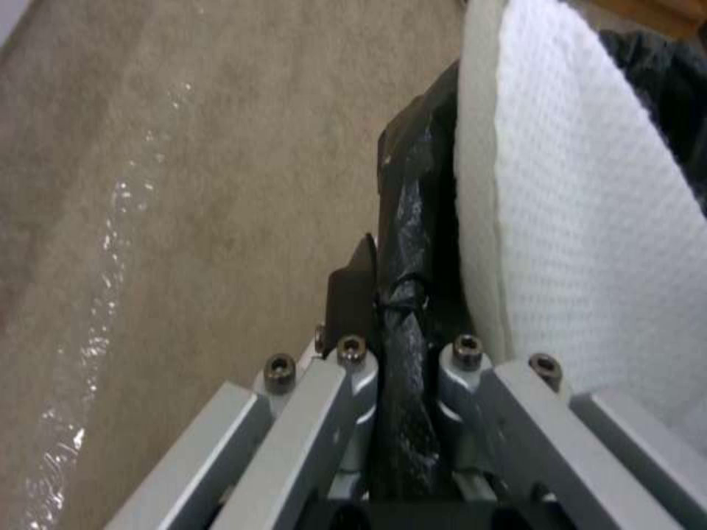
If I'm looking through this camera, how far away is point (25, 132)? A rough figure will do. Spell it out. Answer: Forty-nine centimetres
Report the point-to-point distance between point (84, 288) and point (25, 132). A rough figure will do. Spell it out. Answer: Twenty centimetres
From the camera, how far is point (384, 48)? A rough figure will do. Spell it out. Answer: Seventy-four centimetres
